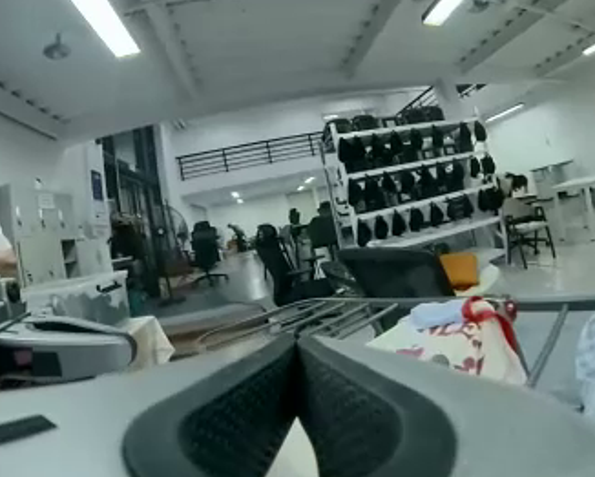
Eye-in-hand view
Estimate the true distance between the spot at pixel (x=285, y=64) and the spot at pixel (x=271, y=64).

0.6 feet

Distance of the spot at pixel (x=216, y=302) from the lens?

12.3 feet

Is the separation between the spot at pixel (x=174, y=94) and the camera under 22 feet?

yep

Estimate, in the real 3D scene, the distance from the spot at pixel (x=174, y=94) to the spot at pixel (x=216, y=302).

9.2 feet

